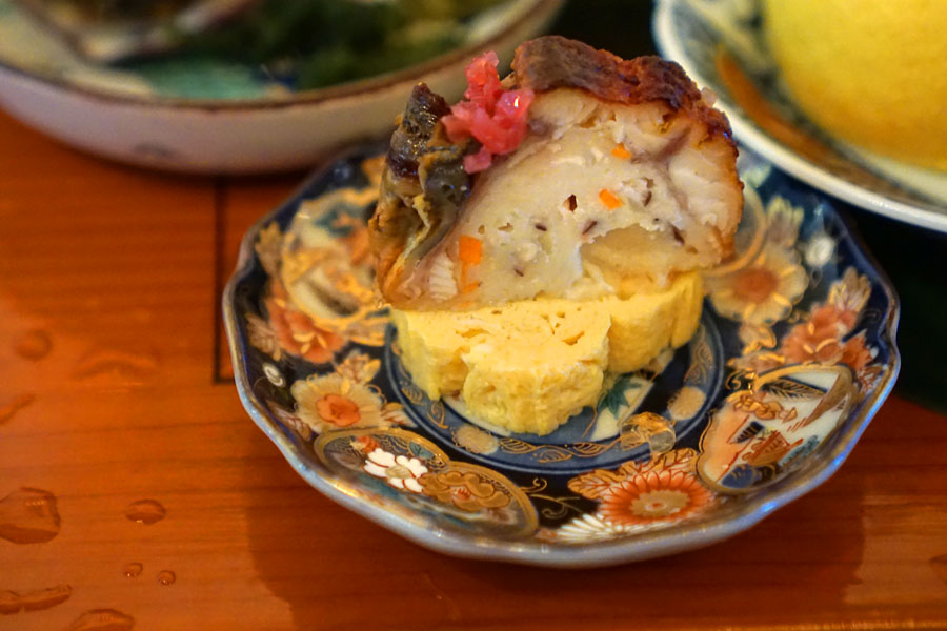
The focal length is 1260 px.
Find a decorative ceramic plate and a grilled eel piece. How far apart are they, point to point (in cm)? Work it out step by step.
Decorative ceramic plate: pixel (612, 451), depth ≈ 21.1 cm
Grilled eel piece: pixel (559, 187), depth ≈ 21.1 cm
Gap in the image plane ≈ 4.5 cm
Depth gap = 21.1 - 21.1 = 0.0 cm
Distance = √(gap in the image plane² + depth gap²) = √(4.5² + 0.0²) = 4.5 cm
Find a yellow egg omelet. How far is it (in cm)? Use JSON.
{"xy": [543, 350], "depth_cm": 21.0}
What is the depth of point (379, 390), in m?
0.224
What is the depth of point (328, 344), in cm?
23.2
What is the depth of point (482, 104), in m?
0.201
